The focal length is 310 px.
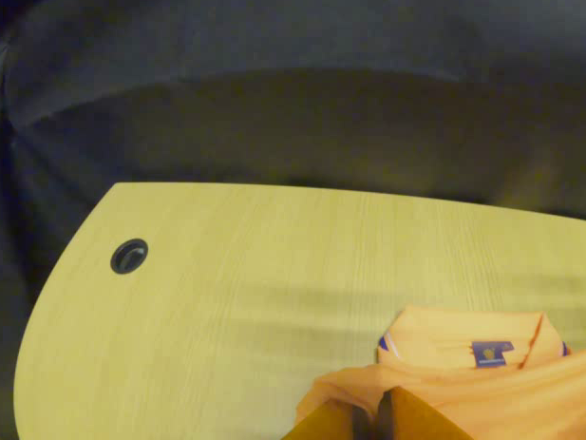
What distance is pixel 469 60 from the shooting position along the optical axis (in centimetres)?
21.7

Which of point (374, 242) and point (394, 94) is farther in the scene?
point (374, 242)

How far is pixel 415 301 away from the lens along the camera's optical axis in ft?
1.01

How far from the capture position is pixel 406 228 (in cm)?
37.4

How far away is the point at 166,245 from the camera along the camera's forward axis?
40.7cm

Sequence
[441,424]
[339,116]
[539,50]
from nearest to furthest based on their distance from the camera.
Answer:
[441,424] < [539,50] < [339,116]

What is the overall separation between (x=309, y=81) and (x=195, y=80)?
0.449 ft

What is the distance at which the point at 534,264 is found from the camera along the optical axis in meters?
0.31

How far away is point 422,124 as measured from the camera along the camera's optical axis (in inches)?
11.66

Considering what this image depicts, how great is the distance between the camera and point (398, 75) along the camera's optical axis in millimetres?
257

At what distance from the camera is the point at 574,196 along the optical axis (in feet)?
0.97

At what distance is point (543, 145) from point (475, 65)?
0.480 ft

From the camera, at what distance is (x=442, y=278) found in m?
0.32

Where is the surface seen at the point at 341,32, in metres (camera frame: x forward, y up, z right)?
(0.236, 0.203, 0.031)

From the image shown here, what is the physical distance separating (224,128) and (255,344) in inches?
11.37

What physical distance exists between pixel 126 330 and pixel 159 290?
2.92 inches

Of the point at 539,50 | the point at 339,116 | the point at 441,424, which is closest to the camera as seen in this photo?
the point at 441,424

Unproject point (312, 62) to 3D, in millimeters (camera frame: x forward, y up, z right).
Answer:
(270, 181, 10)

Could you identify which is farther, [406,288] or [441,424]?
[406,288]

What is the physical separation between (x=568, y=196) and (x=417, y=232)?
24.3cm

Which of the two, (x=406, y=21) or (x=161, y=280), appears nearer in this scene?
(x=406, y=21)

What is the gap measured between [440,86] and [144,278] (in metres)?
0.43

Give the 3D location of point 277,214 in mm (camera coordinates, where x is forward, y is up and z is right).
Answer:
(418, 9, -21)
